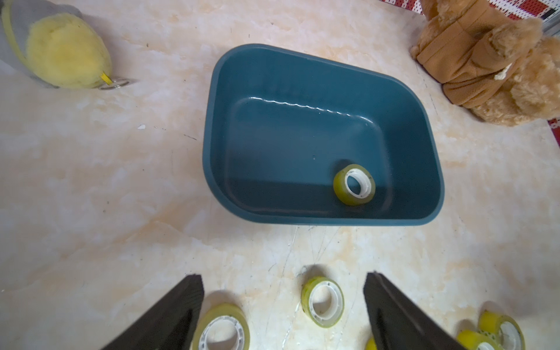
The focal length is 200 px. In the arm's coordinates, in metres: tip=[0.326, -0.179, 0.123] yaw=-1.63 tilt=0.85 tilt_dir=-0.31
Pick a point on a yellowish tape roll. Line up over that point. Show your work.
Yellowish tape roll: at (498, 326)
Spot straight below the gripper: (251, 266)
Offset right in the image: about 0.304 m
Offset up in the image: about -0.070 m
Image right, in the arm's axes = (cos(yaw), sin(yaw)) = (cos(-1.63), sin(-1.63)) = (-0.059, -0.998)
Image up, in the arm's axes = (-sin(yaw), cos(yaw)) = (0.998, -0.059)
Move = offset right * image right + offset up * image up = 0.304 * (-0.059, -0.998) + (-0.070) * (0.998, -0.059) = (-0.088, -0.299) m
Goal = tip + move = (0.326, -0.179) + (-0.088, -0.299) = (0.238, -0.478) m
Distance to move = sqrt((-0.088)^2 + (-0.299)^2) = 0.312 m
Lined up to begin with (within 0.02 m)? 0.312 >= 0.02, so no
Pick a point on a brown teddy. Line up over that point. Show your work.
Brown teddy: at (493, 60)
Spot straight below the gripper: (251, 266)
Offset right in the image: about 0.315 m
Offset up in the image: about 0.249 m
Image right, in the arm's axes = (cos(yaw), sin(yaw)) = (cos(-1.63), sin(-1.63)) = (-0.059, -0.998)
Image up, in the arm's axes = (-sin(yaw), cos(yaw)) = (0.998, -0.059)
Move = offset right * image right + offset up * image up = 0.315 * (-0.059, -0.998) + 0.249 * (0.998, -0.059) = (0.230, -0.329) m
Goal = tip + move = (0.326, -0.179) + (0.230, -0.329) = (0.556, -0.508) m
Distance to move = sqrt(0.230^2 + (-0.329)^2) = 0.401 m
Lined up to begin with (within 0.02 m)? 0.401 >= 0.02, so no
